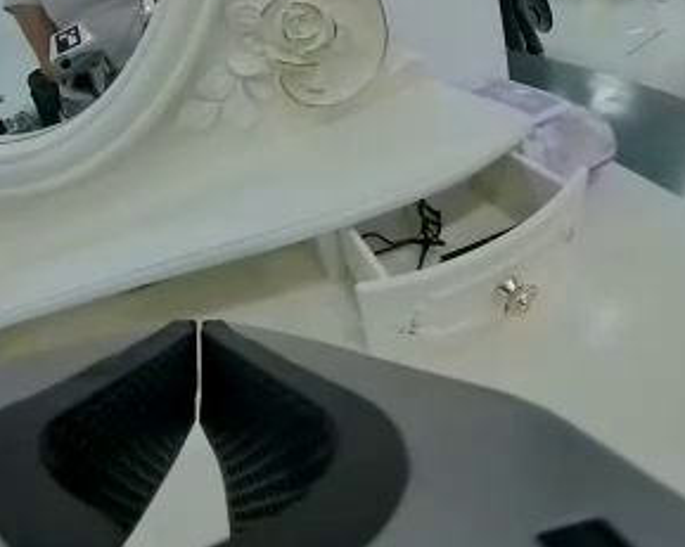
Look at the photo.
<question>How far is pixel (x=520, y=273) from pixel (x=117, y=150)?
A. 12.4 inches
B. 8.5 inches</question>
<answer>A</answer>
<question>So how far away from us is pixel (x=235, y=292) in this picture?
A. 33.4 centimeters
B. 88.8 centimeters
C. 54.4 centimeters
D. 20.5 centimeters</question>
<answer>A</answer>
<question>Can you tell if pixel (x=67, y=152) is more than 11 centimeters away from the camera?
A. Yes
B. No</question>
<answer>A</answer>
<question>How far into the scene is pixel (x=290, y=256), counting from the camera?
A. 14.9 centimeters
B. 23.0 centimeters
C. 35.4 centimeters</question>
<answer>C</answer>
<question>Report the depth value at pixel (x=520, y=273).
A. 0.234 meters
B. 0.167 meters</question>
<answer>A</answer>
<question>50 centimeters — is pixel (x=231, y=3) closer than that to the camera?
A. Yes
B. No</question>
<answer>A</answer>
